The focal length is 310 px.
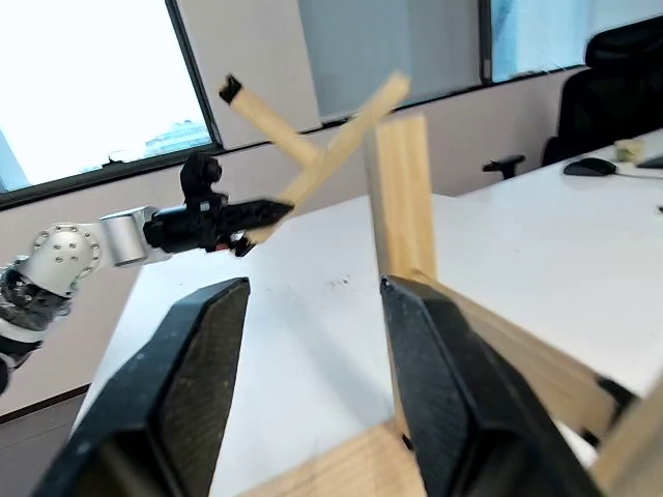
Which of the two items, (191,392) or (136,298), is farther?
(136,298)

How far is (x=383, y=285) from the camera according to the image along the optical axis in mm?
104

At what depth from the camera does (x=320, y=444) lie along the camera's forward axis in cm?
26.2

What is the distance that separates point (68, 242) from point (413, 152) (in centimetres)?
31.6

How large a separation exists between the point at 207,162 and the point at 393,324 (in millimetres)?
287

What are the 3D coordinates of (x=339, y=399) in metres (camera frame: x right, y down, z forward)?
(0.012, 0.127, 0.301)

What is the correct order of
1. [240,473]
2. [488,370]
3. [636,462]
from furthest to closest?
[240,473], [636,462], [488,370]

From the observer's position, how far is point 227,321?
0.084 meters

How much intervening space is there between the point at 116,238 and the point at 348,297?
0.293m

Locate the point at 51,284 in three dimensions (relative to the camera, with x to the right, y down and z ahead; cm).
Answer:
(-25.4, 1.7, 28.9)

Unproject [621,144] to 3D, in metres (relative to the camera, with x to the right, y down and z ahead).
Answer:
(0.690, -0.286, 0.730)

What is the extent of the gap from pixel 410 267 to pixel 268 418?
21.4cm

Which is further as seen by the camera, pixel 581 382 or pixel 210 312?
pixel 581 382

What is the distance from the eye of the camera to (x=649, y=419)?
0.084 m

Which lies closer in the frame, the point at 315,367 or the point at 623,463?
the point at 623,463

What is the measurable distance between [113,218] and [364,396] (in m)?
0.295

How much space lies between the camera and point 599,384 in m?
0.101

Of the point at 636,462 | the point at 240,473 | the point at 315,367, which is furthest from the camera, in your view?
the point at 315,367

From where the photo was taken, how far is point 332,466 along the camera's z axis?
0.219m

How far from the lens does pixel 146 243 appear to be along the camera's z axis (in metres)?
0.306

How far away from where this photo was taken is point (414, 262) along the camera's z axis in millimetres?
178

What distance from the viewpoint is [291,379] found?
0.338 m

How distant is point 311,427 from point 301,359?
92 millimetres
